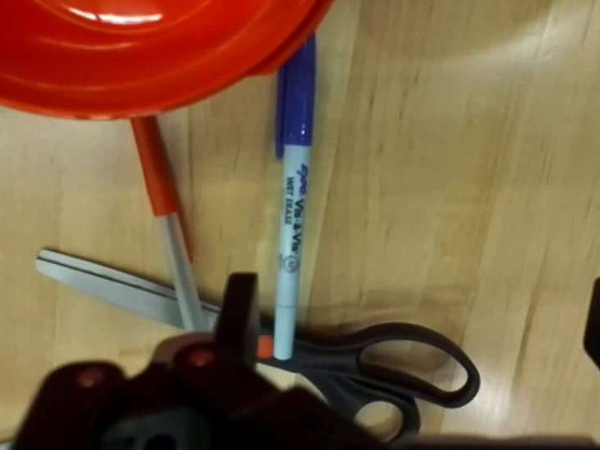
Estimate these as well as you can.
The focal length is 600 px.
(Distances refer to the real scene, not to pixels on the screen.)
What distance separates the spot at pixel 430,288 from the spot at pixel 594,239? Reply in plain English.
Somewhere around 0.083 meters.

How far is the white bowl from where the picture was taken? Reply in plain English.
I can't find the white bowl in this picture.

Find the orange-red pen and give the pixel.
157,171

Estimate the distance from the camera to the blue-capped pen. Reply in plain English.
Estimated at 0.242 meters.

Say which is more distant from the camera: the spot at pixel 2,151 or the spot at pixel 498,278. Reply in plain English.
The spot at pixel 498,278 is further.

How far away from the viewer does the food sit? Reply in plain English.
I can't see the food here.

